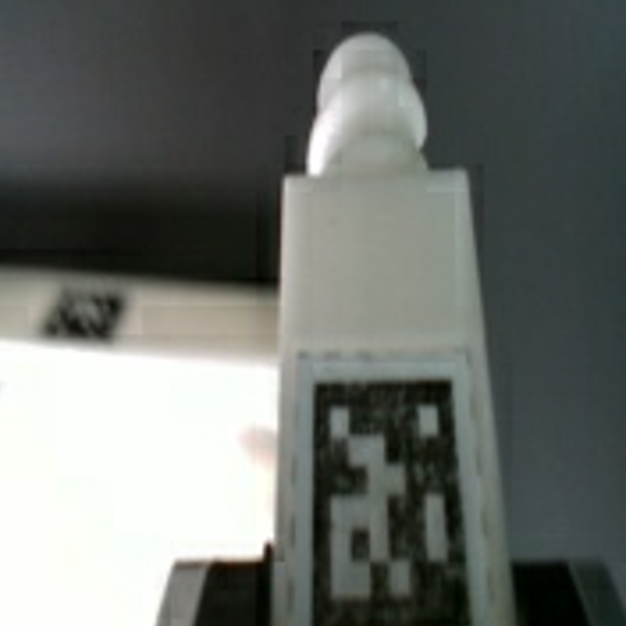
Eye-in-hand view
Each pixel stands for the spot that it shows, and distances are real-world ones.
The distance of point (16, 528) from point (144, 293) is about 0.08m.
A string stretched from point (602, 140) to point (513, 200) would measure 0.03m.
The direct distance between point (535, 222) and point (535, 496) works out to 0.07m.
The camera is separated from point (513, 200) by 0.19m.
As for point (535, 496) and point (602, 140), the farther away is point (535, 496).
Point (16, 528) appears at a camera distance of 0.22m.
